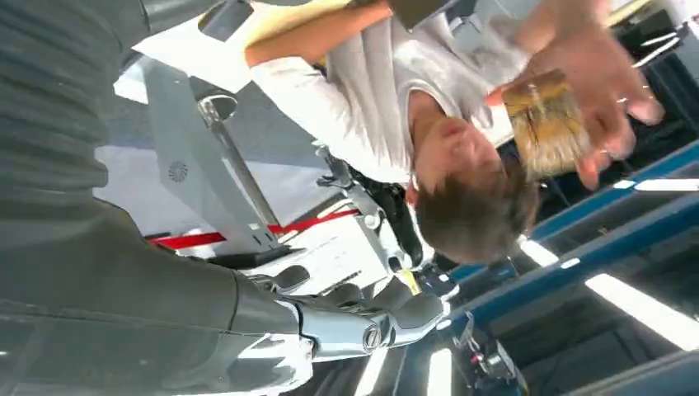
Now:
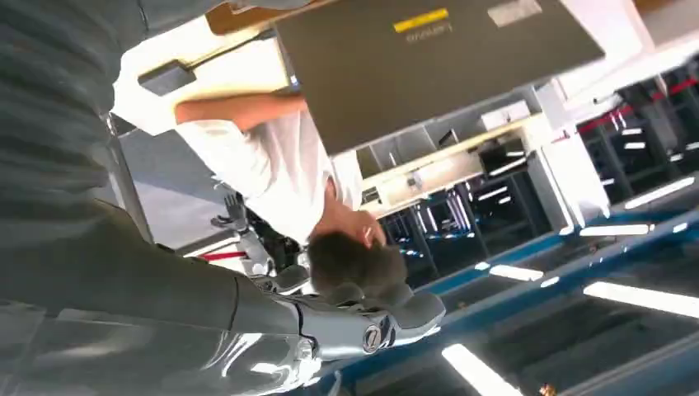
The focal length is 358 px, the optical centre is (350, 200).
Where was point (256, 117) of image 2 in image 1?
[326, 45]
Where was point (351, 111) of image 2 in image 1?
out of view
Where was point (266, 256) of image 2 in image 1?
[376, 207]
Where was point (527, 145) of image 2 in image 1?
[675, 17]
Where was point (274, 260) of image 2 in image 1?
[384, 210]
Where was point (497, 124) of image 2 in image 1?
[625, 2]
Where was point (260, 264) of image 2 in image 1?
[371, 215]
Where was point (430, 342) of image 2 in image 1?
[571, 273]
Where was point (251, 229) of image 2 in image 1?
[357, 183]
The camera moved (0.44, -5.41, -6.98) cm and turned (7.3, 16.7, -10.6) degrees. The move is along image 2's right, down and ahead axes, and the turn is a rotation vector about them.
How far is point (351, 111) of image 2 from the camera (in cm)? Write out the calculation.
Same point in image 1: out of view, so can't triangulate
Estimated depth ~ 41.2 cm
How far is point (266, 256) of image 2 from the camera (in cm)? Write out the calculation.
Same point in image 1: (376, 207)
Lens distortion: small
Without the rotation = (376, 207) rotated by (-7.3, -16.7, 10.6) degrees = (264, 249)
Parallax in y = 249 - 256 = -7 px, too small to triangulate
Estimated depth ~ 195.7 cm
